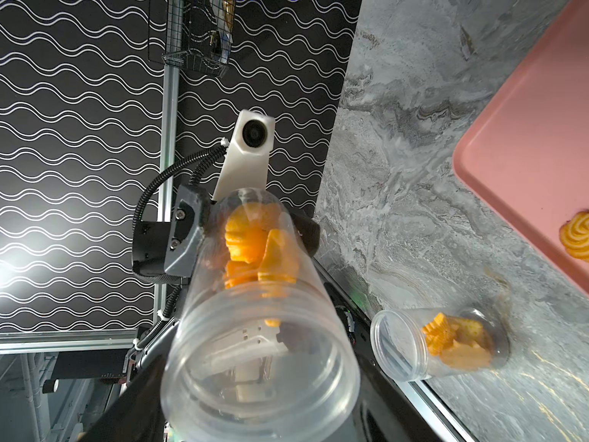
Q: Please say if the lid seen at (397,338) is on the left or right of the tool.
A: right
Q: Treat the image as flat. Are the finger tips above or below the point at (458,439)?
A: above
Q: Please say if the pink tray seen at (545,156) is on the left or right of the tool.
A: right
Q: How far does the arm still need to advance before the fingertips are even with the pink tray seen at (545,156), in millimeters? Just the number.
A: 191
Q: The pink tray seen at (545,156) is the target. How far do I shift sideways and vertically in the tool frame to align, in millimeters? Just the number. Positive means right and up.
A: 277, 31
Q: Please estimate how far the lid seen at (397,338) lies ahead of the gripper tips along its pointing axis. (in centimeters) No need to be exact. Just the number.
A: 12
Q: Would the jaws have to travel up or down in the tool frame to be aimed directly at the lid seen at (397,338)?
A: down
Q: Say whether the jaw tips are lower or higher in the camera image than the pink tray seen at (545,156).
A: lower
